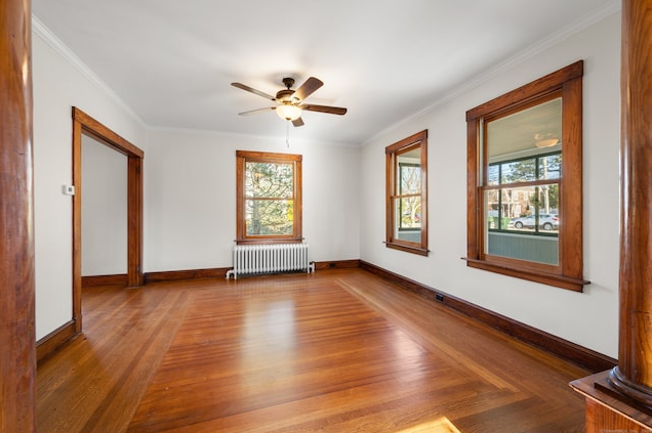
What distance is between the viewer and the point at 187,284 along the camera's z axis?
4680 millimetres

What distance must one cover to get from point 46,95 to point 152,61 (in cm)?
93

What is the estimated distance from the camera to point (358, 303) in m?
3.69

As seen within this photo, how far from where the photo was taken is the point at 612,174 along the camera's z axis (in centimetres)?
203

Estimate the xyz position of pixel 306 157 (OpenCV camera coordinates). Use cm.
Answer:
(-42, -123, 573)

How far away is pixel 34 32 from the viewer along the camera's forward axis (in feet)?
7.18

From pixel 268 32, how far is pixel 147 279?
4.42m

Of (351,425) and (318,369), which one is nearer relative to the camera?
(351,425)

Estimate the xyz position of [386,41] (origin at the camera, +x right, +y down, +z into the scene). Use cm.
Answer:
(54, -155, 245)

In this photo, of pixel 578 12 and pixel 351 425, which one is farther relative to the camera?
pixel 578 12

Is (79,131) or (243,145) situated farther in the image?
(243,145)

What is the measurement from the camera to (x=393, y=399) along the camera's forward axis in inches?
70.6

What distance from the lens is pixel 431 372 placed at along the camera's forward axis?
6.91 feet

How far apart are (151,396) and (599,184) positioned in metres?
3.56

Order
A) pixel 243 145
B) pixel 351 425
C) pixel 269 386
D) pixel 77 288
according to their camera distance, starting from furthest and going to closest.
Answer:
pixel 243 145 > pixel 77 288 > pixel 269 386 > pixel 351 425

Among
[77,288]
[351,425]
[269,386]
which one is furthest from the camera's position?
[77,288]

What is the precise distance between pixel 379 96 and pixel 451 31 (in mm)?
1380

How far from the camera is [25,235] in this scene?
784 mm

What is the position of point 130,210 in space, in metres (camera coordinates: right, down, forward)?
(-3.19, -0.10, 4.51)

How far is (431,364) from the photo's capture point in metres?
2.20

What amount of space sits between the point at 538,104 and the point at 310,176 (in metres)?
3.93

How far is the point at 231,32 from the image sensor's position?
7.63 ft

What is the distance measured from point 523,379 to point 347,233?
4.25 m
